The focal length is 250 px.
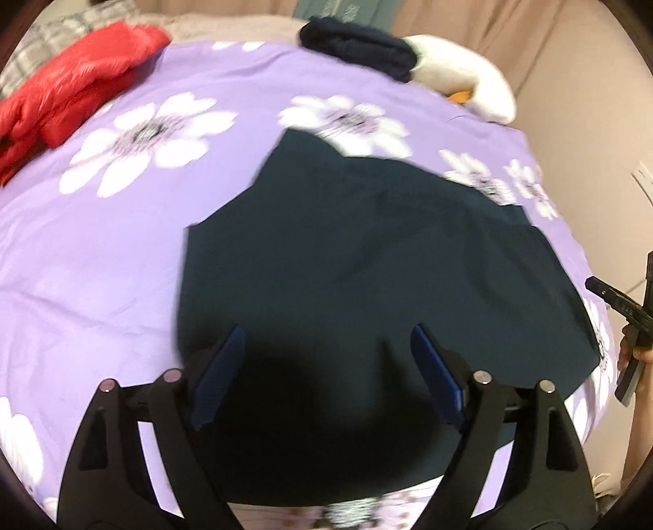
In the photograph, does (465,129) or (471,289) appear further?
(465,129)

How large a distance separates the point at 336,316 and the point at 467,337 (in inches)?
4.32

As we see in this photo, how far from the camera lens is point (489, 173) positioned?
473mm

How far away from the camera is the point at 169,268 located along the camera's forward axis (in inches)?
6.48

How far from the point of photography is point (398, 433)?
0.117m

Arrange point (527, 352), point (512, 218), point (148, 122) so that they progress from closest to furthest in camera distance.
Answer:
point (527, 352)
point (148, 122)
point (512, 218)

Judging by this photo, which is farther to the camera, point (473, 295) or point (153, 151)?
point (153, 151)

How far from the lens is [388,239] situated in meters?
0.205

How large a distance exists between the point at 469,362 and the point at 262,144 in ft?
1.049

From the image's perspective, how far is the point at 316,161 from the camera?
23.6cm

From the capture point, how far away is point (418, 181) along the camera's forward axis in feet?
0.914

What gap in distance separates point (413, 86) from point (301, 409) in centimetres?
74.2

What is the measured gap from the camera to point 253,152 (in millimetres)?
271

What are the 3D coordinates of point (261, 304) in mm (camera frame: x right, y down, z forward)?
(-37, 26, 140)

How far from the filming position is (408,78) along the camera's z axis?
51.3 centimetres

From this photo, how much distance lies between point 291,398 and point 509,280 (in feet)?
0.804

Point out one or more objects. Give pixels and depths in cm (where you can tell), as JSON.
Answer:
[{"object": "dark navy garment", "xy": [367, 252], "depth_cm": 18.9}, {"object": "red jacket", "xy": [69, 90]}, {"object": "white plush toy", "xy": [461, 85], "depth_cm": 56.0}]

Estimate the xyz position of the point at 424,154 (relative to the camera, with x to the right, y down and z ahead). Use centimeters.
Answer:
(17.7, -18.9, 40.0)
